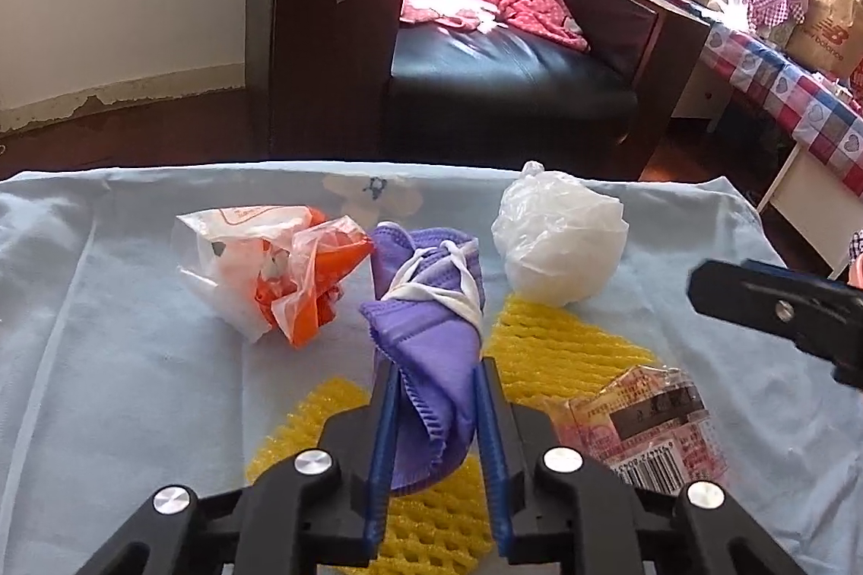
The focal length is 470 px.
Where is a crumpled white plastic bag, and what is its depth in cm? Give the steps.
Pixel: (557, 236)
Edges: (534, 302), (578, 179)
Span in pixels = √((578 - 534)² + (302 - 179)²) = 131 px
True span ≈ 6.0 cm
Depth = focal length · true span / span in pixels = 470 · 6.0 / 131 = 21.5 cm
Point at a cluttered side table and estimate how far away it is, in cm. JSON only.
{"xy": [816, 99], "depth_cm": 101.7}
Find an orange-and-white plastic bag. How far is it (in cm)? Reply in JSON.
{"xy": [283, 266], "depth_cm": 15.9}
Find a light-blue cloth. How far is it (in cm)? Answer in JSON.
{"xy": [63, 350], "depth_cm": 14.8}
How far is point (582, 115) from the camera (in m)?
0.854
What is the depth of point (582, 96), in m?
0.841
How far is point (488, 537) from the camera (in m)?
0.129
